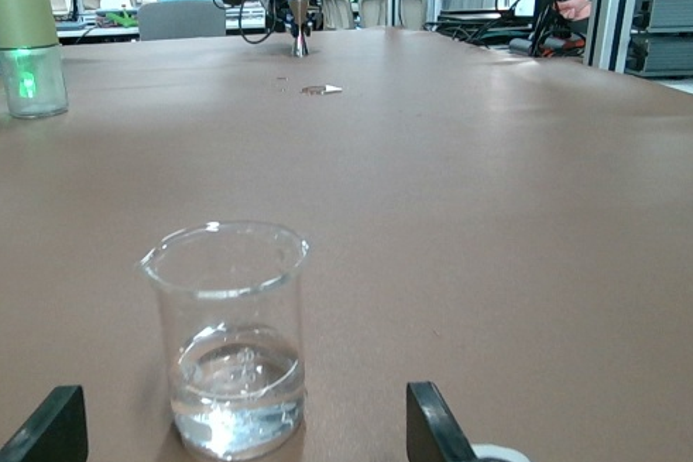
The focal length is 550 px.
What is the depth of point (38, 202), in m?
0.393
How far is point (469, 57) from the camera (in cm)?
105.8
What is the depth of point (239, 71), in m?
0.997
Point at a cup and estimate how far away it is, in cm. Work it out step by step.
Location: (222, 277)
Edges: (223, 222), (223, 459)
Apparent size = 459 - 222 = 237 px
True size ≈ 7.6 cm
Distance = focal length · true size / apparent size = 550 · 7.6 / 237 = 17.6 cm
